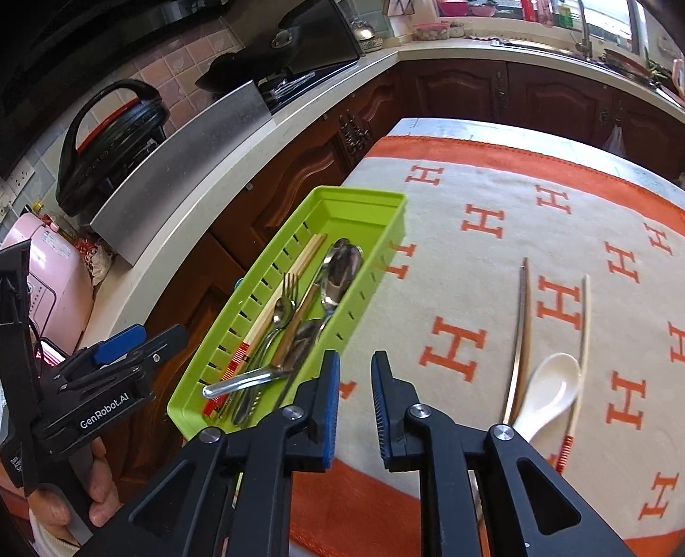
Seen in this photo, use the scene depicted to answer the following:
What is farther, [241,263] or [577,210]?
[241,263]

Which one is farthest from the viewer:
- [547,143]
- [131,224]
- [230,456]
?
[547,143]

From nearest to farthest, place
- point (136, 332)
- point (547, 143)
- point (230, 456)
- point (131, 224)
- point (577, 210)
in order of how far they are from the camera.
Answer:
point (230, 456) → point (136, 332) → point (577, 210) → point (131, 224) → point (547, 143)

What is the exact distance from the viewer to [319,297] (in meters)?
0.270

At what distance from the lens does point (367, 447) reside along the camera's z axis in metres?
0.175

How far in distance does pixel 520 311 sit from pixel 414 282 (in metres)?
0.102

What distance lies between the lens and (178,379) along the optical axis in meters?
0.336

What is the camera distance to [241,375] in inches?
8.40

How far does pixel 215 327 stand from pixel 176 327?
74mm

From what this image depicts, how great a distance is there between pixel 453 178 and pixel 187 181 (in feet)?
1.215

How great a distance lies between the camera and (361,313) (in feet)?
0.792

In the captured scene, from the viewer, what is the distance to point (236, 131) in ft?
1.239

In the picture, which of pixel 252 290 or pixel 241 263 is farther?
pixel 241 263

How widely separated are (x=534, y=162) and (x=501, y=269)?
217mm

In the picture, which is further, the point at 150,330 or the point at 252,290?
the point at 150,330

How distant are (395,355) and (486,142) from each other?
0.368 metres

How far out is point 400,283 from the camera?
0.252 m

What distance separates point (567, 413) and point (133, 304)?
440mm

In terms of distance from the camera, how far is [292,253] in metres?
0.301

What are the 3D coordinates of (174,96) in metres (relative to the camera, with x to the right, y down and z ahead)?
(-0.560, -0.611, 0.616)

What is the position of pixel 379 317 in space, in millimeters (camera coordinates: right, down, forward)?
(33, 34, 239)

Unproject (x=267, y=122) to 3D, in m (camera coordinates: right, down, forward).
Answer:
(-0.139, -0.288, 0.425)

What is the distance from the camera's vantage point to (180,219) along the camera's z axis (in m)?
0.294
